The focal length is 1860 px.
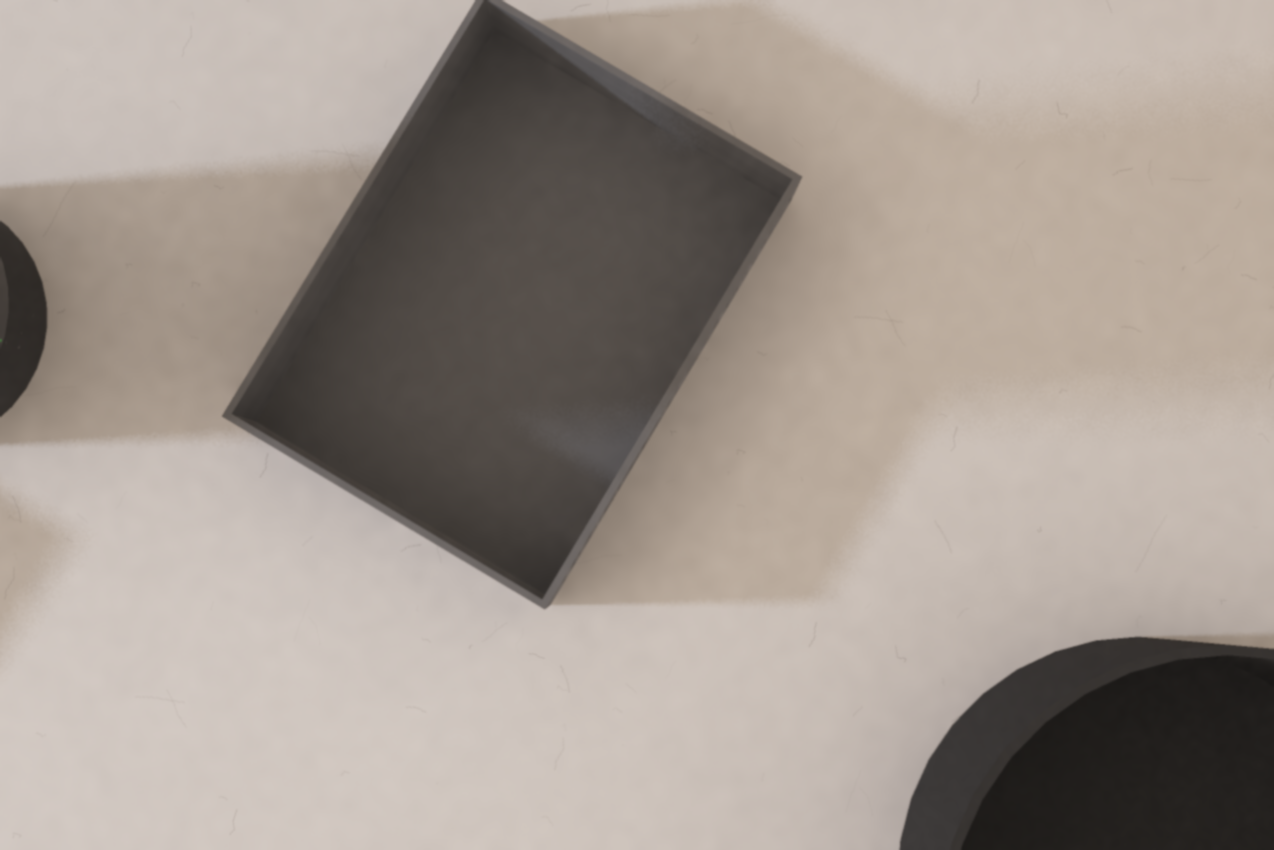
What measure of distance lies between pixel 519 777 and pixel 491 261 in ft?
0.57

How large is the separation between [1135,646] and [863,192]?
17.9 cm

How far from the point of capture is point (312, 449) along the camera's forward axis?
2.066 ft

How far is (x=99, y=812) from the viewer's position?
625 mm

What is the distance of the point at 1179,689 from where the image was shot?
0.62 m

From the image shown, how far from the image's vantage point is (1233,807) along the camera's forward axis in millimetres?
622

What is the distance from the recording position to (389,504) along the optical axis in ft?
2.01

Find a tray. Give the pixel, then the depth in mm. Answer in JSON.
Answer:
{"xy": [514, 299], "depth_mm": 633}

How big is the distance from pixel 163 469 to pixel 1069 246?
318mm

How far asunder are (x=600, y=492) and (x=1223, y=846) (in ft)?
0.79

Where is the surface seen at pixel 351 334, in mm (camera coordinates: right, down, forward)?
(-97, -31, 632)

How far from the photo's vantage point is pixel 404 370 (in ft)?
2.07

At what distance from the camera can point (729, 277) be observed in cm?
63.4

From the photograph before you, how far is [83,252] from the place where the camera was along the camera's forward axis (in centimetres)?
63.7

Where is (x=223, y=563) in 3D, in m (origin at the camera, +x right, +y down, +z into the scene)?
(-0.140, 0.047, 0.630)
